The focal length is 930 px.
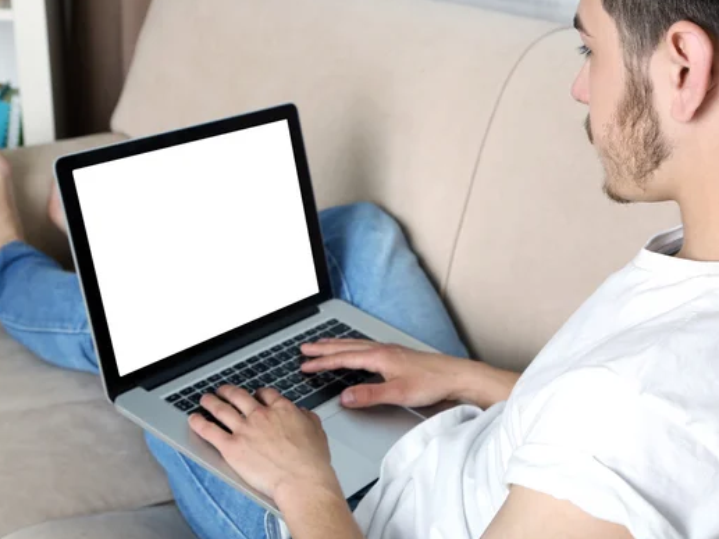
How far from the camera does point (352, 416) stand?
1.08 m

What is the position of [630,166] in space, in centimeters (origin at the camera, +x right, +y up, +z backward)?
(20, 8, -71)

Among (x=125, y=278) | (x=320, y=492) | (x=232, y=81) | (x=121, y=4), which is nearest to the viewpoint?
(x=320, y=492)

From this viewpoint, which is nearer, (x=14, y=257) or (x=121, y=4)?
(x=14, y=257)

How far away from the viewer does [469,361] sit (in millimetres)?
1103

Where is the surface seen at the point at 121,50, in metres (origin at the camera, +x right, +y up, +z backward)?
(-0.56, 0.51, -2.17)

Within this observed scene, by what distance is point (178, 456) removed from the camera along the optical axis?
1.07 meters

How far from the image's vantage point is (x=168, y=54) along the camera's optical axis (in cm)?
172

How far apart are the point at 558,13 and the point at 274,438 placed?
2.94ft

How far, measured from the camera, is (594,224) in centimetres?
113

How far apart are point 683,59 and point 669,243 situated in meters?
0.20

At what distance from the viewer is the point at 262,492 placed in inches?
35.3

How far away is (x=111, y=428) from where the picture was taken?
3.99ft

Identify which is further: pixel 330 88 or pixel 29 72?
pixel 29 72

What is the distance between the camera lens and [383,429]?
3.48 ft

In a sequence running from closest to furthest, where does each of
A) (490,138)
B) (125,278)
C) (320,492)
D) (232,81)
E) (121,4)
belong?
(320,492), (125,278), (490,138), (232,81), (121,4)

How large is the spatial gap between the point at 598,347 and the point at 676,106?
176 millimetres

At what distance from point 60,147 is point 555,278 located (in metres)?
0.96

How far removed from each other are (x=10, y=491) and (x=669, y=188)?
31.3 inches

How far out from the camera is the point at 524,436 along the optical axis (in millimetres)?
688

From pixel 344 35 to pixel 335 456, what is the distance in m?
0.74

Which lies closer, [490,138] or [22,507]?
[22,507]

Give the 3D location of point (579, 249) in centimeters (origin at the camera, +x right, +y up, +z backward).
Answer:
(27, 2, -114)
